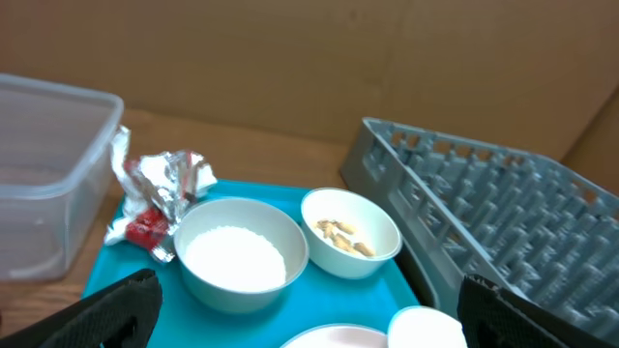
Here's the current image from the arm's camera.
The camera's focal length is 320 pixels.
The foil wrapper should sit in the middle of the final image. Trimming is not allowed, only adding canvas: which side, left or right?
left
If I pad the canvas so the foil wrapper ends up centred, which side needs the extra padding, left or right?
left
